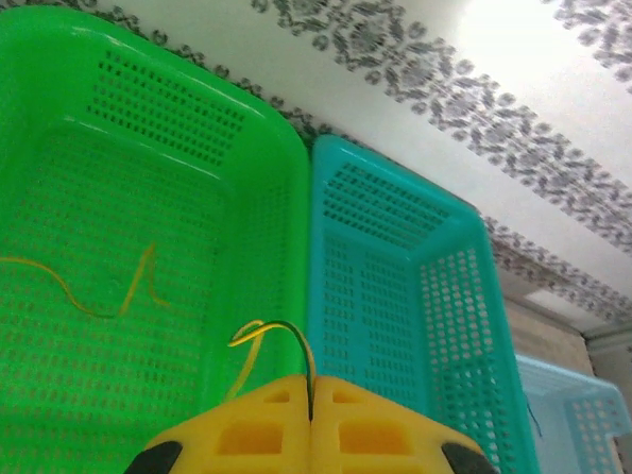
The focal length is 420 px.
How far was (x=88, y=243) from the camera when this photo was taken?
0.343 meters

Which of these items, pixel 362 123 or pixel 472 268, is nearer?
pixel 362 123

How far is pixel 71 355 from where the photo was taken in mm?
302

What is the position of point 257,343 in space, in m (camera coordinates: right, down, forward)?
(-0.046, 0.084, 0.327)

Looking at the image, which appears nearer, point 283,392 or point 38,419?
point 283,392

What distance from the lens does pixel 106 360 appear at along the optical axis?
12.32 inches

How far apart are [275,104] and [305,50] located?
0.219 ft

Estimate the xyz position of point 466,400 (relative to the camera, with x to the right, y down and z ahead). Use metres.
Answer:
(0.164, 0.177, 0.451)

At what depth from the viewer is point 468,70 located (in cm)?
38.3

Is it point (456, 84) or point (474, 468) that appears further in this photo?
point (456, 84)

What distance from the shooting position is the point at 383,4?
1.106ft

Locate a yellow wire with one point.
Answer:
[253, 329]

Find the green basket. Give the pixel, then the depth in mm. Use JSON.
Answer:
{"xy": [103, 200], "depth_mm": 367}

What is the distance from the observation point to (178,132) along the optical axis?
0.408 m

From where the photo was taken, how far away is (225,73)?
395 millimetres

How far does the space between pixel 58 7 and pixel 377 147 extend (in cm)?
31.4

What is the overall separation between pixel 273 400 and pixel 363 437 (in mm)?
19

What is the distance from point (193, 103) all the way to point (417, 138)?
23.2cm

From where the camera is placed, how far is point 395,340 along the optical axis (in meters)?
0.498
